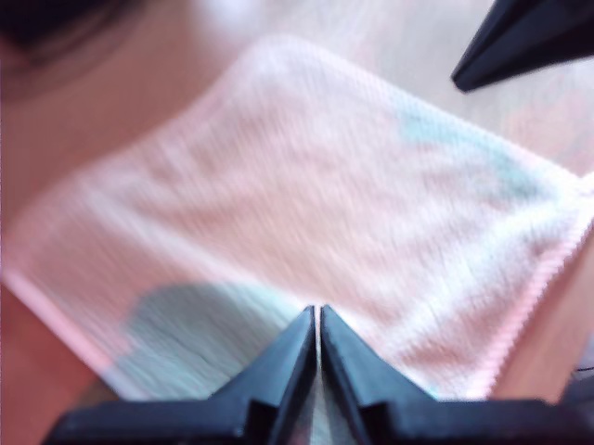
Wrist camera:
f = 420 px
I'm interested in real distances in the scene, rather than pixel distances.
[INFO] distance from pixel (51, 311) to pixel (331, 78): 26.5 centimetres
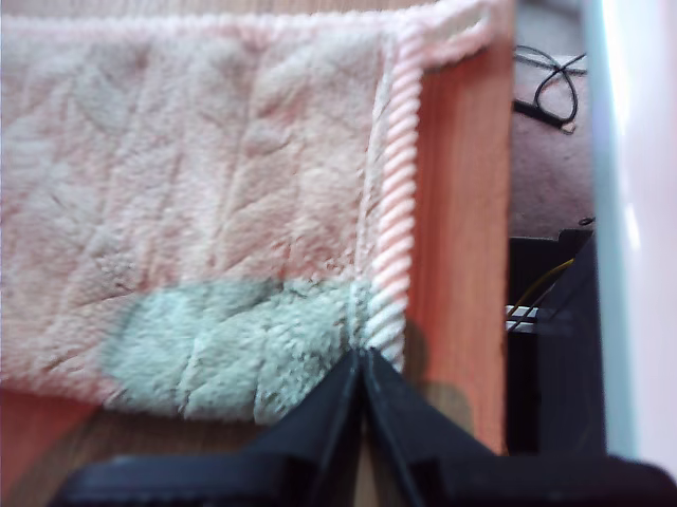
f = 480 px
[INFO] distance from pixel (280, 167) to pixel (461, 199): 5.9 centimetres
